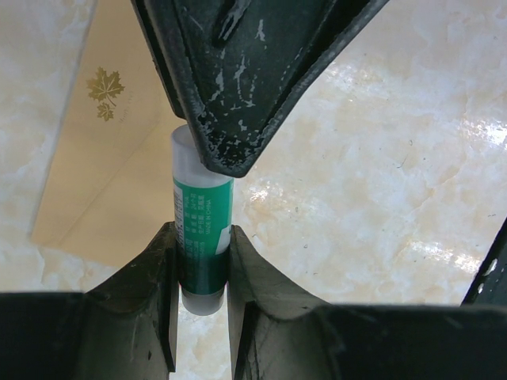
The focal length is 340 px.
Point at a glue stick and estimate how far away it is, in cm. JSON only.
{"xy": [203, 188], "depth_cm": 9.9}
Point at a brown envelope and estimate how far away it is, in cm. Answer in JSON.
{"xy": [107, 203], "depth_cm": 23.6}
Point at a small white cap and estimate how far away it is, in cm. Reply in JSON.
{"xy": [203, 305], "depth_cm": 12.9}
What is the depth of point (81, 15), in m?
0.216
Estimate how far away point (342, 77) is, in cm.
22.8
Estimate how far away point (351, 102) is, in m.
0.231
